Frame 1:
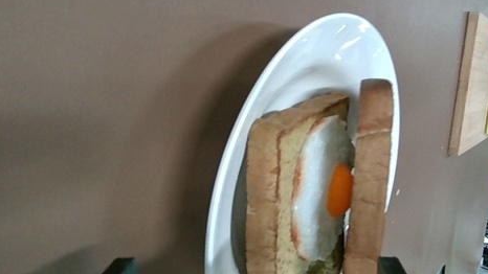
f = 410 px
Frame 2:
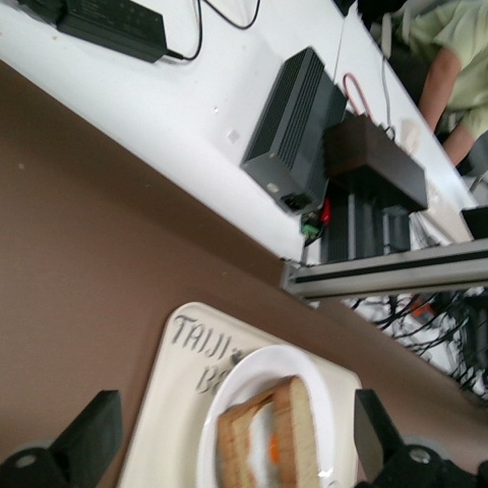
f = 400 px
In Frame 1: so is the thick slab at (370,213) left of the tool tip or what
no
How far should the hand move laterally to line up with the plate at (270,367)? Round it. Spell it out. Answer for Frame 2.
right two centimetres
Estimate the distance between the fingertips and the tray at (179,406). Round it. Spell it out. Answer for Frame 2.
twenty-six centimetres
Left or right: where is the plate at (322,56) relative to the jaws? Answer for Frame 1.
right
